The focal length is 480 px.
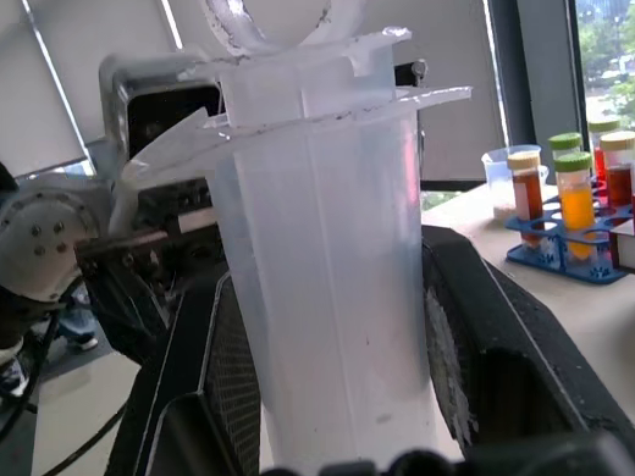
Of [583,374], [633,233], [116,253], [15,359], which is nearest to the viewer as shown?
[583,374]

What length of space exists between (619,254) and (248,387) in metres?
0.450

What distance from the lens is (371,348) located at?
83 mm

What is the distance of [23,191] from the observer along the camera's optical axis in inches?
9.32

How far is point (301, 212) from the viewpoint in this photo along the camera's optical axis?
0.236 feet

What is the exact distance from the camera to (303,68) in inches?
2.66

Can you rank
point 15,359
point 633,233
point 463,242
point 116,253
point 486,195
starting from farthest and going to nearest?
1. point 486,195
2. point 633,233
3. point 15,359
4. point 116,253
5. point 463,242

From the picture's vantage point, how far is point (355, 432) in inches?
3.53

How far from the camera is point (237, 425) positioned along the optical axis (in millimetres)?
71

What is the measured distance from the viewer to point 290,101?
0.069 m

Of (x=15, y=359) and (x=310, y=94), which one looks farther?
(x=15, y=359)

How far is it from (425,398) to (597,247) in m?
0.487

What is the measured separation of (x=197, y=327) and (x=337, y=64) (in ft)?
0.144

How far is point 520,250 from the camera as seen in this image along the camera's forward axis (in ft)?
1.944

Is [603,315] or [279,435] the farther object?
[603,315]

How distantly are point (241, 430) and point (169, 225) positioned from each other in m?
0.106

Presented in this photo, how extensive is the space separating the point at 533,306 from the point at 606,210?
55.0 cm

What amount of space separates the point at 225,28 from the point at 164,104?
9.5 cm

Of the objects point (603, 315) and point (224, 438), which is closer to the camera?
point (224, 438)

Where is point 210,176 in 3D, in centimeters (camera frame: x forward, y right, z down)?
(7.3, -1.6, -0.9)

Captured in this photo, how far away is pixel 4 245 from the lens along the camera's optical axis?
236mm

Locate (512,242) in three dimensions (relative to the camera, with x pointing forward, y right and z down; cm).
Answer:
(65.2, 25.6, 0.6)

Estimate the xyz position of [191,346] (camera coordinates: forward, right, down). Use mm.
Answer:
(69, -18, 16)
